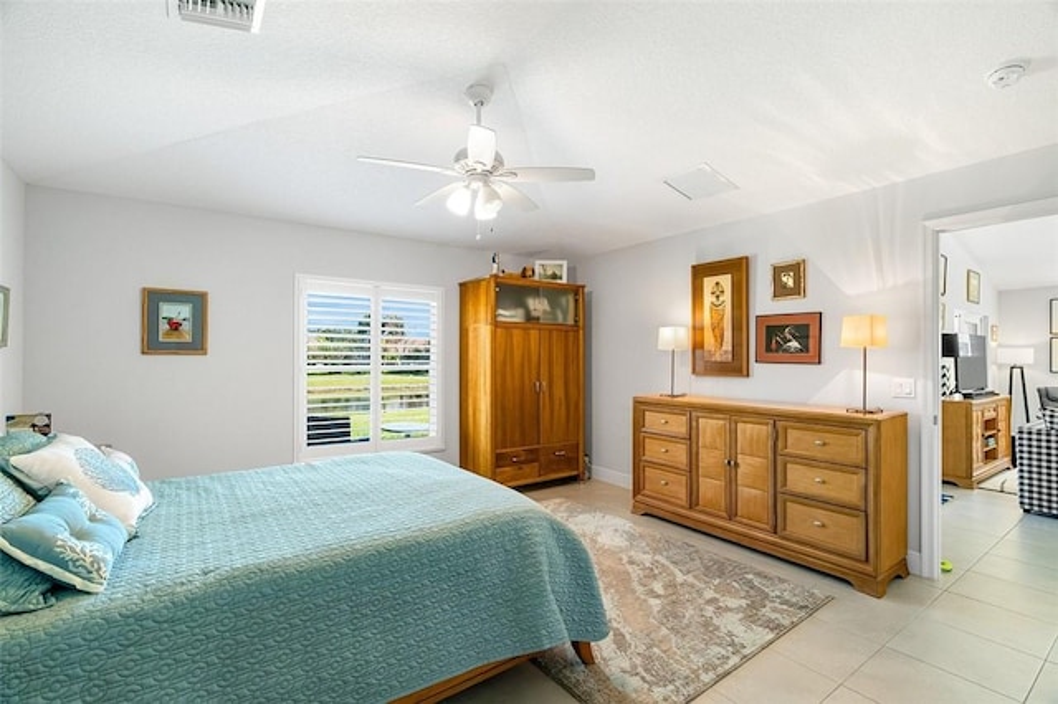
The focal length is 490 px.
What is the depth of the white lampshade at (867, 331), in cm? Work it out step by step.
Edges: (841, 331), (887, 331)
Actual size ≈ 29.1 cm
Apparent size = 887 - 841 = 46 px
Distance = focal length · actual size / apparent size = 490 · 29.1 / 46 = 310.0 cm
